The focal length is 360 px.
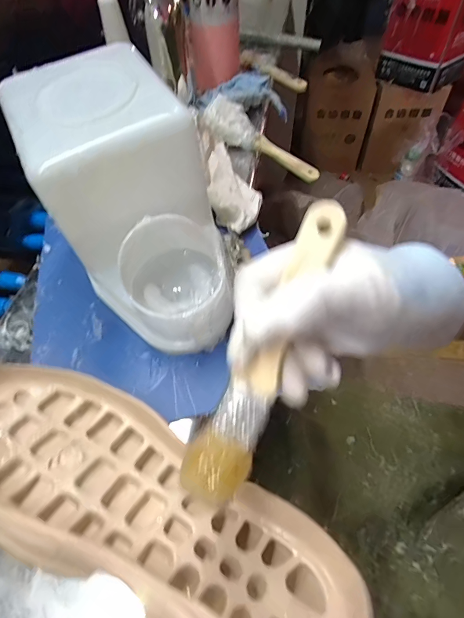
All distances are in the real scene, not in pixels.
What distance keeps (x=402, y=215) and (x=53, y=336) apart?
1080 mm

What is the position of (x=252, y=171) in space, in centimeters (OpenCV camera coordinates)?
(2.9, -19.8, 52.1)

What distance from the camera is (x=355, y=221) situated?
4.357 ft

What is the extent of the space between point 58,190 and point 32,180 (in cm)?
1.8

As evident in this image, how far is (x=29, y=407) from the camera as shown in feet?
0.928

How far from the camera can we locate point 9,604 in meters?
0.245

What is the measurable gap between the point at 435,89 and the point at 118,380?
60.25 inches

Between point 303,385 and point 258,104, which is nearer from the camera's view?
point 303,385

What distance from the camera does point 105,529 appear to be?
0.226 meters

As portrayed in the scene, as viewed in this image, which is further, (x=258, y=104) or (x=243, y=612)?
(x=258, y=104)

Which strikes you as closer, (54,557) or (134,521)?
(54,557)

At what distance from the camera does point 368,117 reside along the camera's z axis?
58.08 inches

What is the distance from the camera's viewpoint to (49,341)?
353mm

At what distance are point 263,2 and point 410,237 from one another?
0.783 m

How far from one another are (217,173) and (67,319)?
0.251m

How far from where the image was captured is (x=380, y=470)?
403 millimetres

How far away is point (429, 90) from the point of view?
4.268ft

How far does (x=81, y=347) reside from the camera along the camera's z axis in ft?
1.160

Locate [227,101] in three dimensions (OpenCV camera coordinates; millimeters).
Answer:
(-7, -301, 523)

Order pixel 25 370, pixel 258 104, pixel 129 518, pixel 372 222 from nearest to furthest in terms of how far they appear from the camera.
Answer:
pixel 129 518 → pixel 25 370 → pixel 258 104 → pixel 372 222

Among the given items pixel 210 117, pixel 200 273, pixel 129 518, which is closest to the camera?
pixel 129 518

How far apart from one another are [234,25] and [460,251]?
2.952ft

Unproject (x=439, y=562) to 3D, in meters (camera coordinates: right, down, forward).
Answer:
(0.162, 0.198, 0.283)
